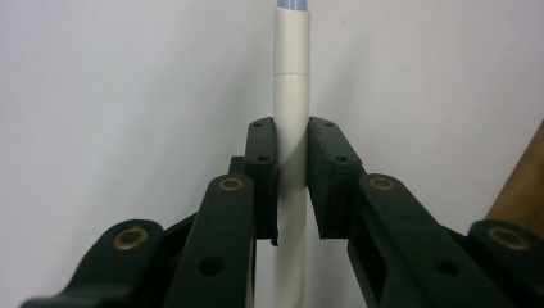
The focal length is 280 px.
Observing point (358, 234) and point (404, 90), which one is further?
point (404, 90)

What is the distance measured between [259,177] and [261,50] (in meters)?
0.103

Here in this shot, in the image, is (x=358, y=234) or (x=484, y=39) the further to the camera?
(x=484, y=39)

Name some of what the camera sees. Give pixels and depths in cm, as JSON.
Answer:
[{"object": "white pen", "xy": [291, 116], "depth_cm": 9.1}]

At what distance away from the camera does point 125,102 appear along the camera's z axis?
6.37 inches

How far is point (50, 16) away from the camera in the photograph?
166 millimetres

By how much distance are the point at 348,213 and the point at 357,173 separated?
12mm

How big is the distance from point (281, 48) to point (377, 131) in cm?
8.9

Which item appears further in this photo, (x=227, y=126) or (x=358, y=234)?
(x=227, y=126)

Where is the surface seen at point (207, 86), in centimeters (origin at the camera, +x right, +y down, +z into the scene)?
(-3.7, -3.9, 15.9)

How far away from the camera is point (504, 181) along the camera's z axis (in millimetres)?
149

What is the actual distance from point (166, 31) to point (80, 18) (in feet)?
0.177

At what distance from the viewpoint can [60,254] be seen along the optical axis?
16.1 centimetres

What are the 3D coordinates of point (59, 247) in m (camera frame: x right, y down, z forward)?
(-0.124, 0.054, 0.161)

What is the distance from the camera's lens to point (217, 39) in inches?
6.29

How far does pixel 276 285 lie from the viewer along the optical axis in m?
0.103

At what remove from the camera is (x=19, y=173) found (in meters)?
0.164

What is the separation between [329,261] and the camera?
6.00 inches
